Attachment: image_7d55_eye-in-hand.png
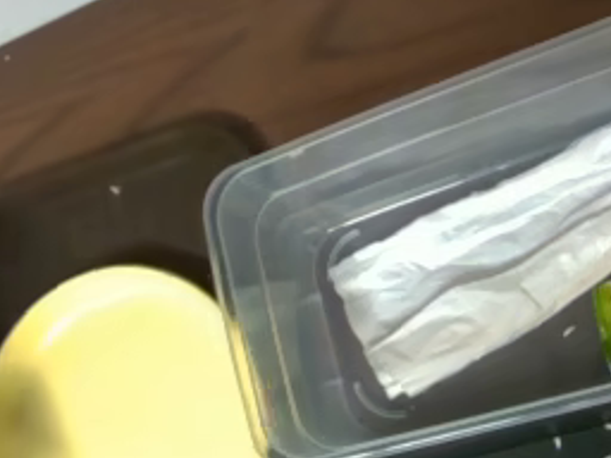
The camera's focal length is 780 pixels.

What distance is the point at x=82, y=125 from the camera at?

Relative to the camera, the point at x=82, y=125 sits at a depth of 50 cm.

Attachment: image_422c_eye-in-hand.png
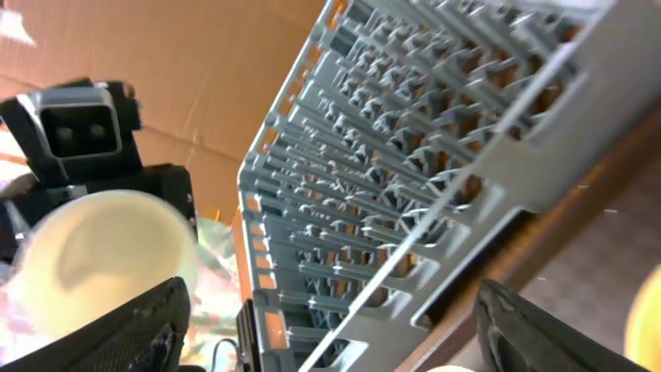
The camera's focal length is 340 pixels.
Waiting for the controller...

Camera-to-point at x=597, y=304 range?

The distance from the camera to the point at x=597, y=304 is 23 cm.

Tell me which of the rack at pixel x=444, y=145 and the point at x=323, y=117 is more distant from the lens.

Comparing the point at x=323, y=117 and the rack at pixel x=444, y=145, the more distant object is the point at x=323, y=117.

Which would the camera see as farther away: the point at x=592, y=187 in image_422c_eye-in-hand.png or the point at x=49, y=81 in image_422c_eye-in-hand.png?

Given the point at x=592, y=187 in image_422c_eye-in-hand.png and the point at x=49, y=81 in image_422c_eye-in-hand.png, the farther one from the lens is the point at x=49, y=81 in image_422c_eye-in-hand.png.

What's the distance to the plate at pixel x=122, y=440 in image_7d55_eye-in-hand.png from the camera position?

The plate at pixel x=122, y=440 in image_7d55_eye-in-hand.png has a depth from the camera of 43 cm.

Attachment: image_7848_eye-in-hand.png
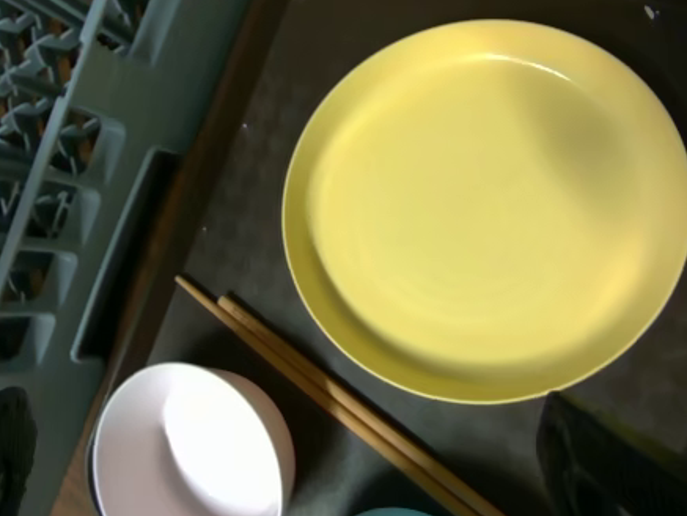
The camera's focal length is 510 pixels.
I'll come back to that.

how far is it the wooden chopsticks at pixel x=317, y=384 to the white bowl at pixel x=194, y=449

The estimated distance from the white bowl at pixel x=194, y=449 to the wooden chopsticks at pixel x=317, y=384 is 9 cm.

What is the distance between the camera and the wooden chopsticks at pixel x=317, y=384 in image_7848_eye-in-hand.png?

From where the picture was taken, the wooden chopsticks at pixel x=317, y=384 in image_7848_eye-in-hand.png is about 29 cm away.

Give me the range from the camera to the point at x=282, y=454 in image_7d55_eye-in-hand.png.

The range from the camera to the point at x=282, y=454 in image_7d55_eye-in-hand.png is 30 cm.

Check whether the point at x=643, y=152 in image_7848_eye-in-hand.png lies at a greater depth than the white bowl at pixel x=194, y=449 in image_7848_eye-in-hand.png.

no

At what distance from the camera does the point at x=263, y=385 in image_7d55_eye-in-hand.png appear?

From where the picture was taken, the point at x=263, y=385 in image_7d55_eye-in-hand.png is about 31 cm away.

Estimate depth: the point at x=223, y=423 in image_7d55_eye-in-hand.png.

The distance between the lens and the point at x=223, y=423 in image_7d55_eye-in-hand.png is 41 cm.

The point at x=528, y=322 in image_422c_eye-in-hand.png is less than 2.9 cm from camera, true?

no

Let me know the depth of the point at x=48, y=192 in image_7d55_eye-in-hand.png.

Measured from the camera, the point at x=48, y=192 in image_7d55_eye-in-hand.png is 50 cm away.

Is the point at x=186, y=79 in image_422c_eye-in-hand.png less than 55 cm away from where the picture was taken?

no

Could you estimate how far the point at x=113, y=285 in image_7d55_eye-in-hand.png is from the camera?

The camera's distance to the point at x=113, y=285 in image_7d55_eye-in-hand.png comes out to 45 cm.

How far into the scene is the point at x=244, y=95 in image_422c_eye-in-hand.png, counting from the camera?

The point at x=244, y=95 in image_422c_eye-in-hand.png sits 83 cm from the camera.

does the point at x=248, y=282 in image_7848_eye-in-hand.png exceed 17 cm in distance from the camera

yes

